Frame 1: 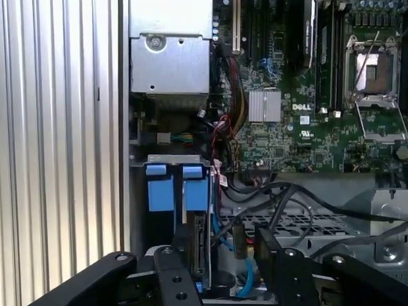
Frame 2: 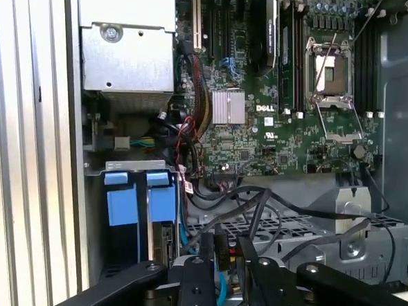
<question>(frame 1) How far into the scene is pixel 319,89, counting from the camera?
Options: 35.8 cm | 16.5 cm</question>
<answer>35.8 cm</answer>
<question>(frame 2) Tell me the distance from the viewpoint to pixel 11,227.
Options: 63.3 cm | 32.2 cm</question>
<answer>32.2 cm</answer>
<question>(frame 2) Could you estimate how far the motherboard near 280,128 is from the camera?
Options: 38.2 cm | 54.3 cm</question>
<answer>38.2 cm</answer>
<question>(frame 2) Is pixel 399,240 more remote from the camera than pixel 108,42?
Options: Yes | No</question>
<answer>Yes</answer>
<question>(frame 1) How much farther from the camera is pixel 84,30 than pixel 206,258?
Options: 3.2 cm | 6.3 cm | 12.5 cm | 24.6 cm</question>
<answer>12.5 cm</answer>
